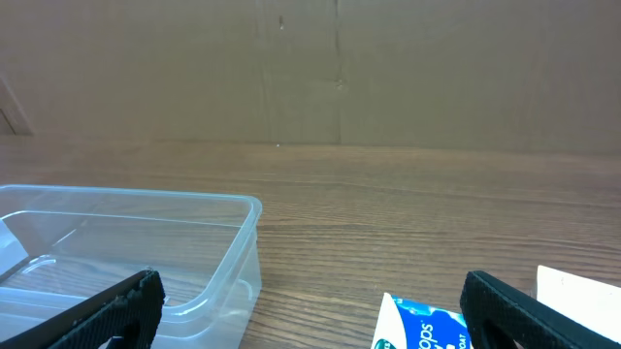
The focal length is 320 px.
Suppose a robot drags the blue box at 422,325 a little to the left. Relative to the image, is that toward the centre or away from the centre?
toward the centre
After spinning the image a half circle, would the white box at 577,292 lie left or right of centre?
left
